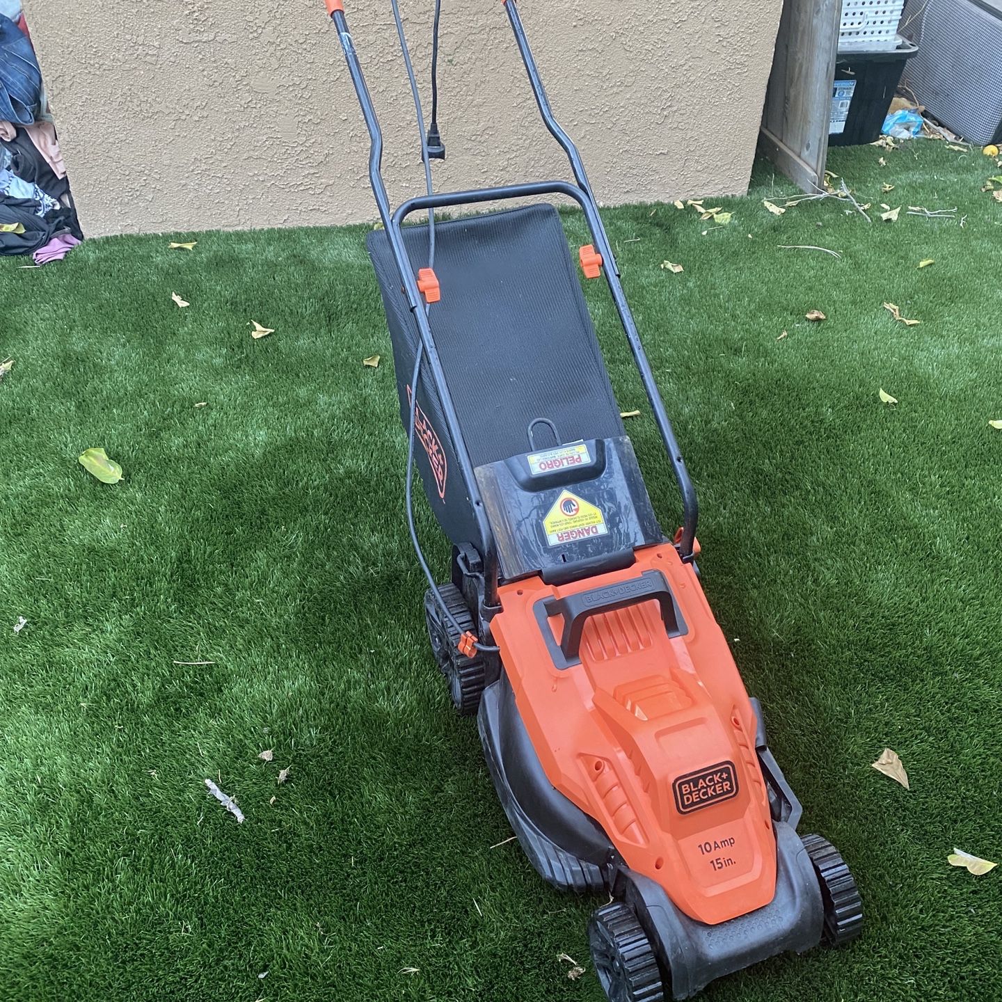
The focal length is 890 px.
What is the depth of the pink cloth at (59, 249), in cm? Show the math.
Edge pixels: (35, 264), (73, 236)
True span ≈ 22.1 cm
Span in pixels = sqrt((73 - 35)^2 + (264 - 236)^2) = 47 px
Depth = focal length * true span / span in pixels = 890 * 22.1 / 47 = 418.5 cm
